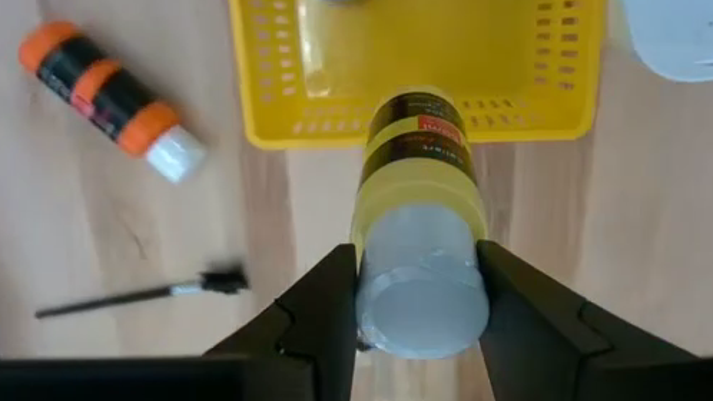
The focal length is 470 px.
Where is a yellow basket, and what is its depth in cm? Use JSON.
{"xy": [474, 22], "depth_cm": 24.3}
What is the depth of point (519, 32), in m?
0.243
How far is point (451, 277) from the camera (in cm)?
8.8
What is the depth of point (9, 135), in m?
0.278
